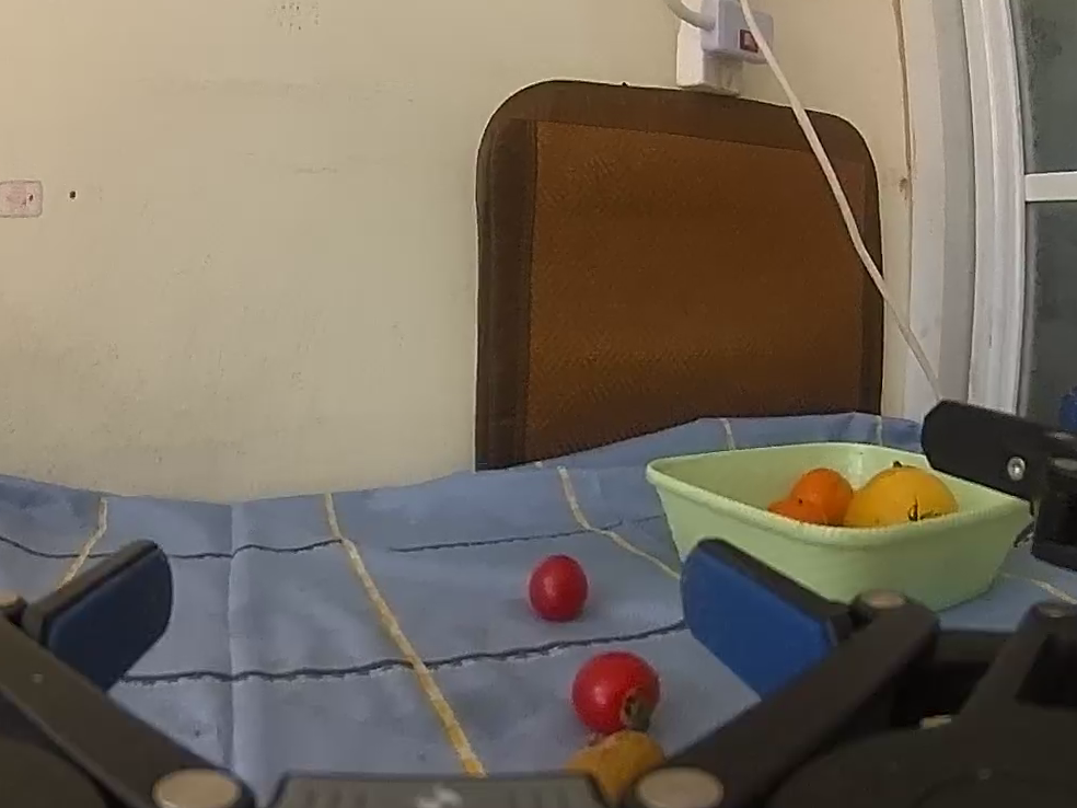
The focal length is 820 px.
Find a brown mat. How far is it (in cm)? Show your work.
Pixel: (681, 275)
Opposite edges: (679, 89), (679, 424)
Size in the image = 424 − 89 = 335 px
Physical size ≈ 25.6 cm
Depth = focal length × physical size / size in the image = 820 × 25.6 / 335 = 62.7 cm
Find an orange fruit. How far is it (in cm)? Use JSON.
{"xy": [818, 494], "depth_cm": 43.4}
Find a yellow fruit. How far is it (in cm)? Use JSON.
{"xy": [900, 496], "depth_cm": 34.4}
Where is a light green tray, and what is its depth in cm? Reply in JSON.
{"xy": [856, 565], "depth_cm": 29.1}
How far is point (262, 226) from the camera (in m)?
0.540
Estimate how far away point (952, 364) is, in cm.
65.1
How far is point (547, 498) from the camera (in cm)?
52.8
